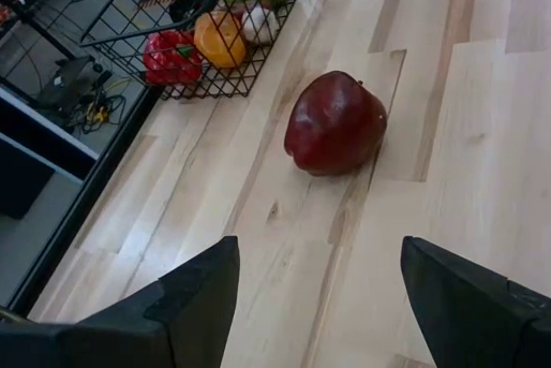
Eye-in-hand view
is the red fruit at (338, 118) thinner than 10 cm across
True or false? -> True.
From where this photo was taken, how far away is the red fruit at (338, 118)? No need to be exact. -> 10 in.
